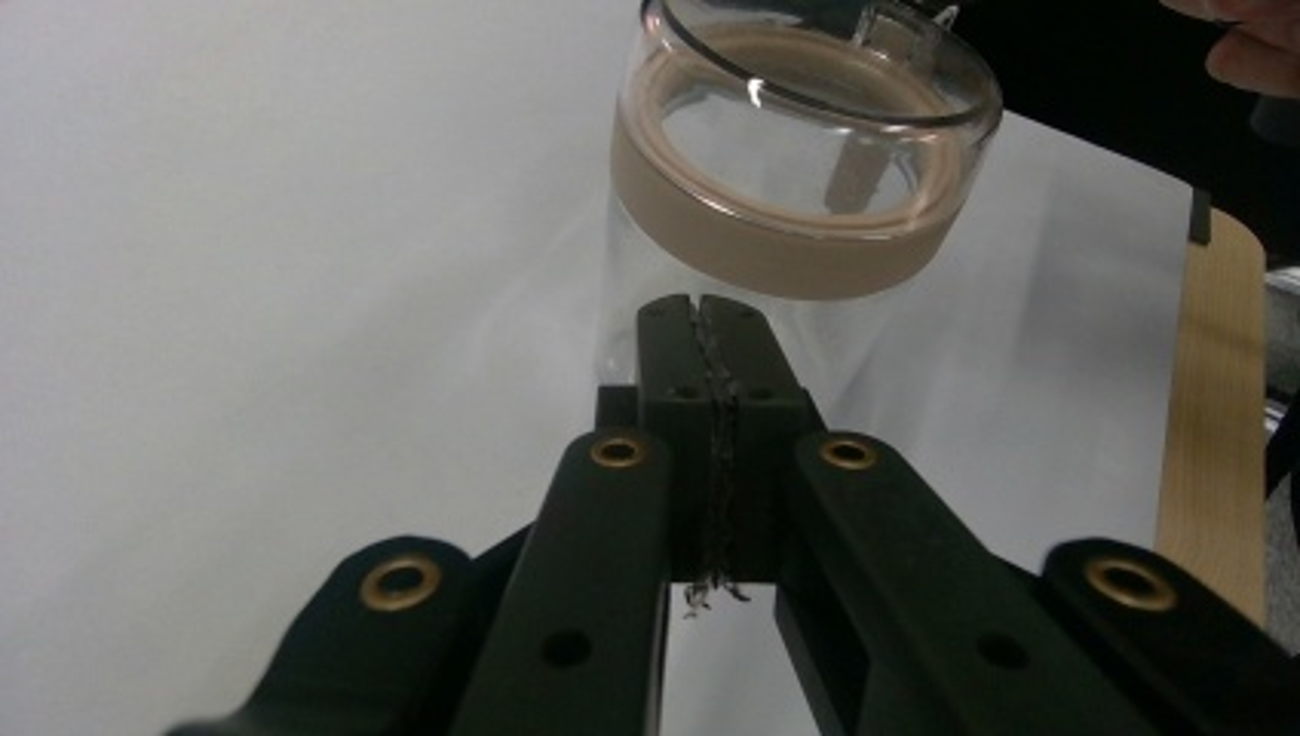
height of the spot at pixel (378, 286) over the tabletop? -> 0.0 cm
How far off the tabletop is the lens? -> 17.6 cm
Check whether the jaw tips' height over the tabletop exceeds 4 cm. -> yes
